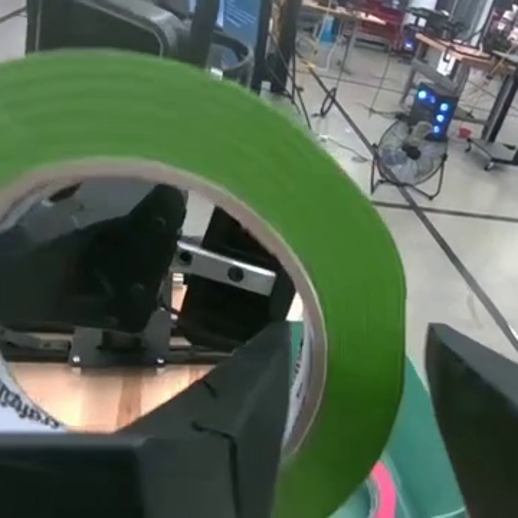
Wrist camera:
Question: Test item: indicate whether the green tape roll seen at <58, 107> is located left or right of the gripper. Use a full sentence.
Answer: Relative to the end effector, the green tape roll seen at <58, 107> falls on the left.

